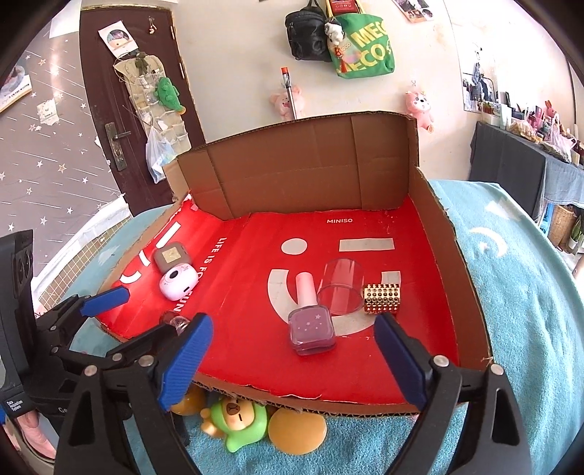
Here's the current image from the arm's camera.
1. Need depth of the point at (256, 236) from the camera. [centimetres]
30.8cm.
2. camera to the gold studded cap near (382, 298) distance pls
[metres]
0.167m.
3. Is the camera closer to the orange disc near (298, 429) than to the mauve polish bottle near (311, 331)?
Yes.
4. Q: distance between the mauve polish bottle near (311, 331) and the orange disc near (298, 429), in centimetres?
7.6cm.
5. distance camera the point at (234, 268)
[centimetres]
26.7cm.
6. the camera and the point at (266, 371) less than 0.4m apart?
Yes.
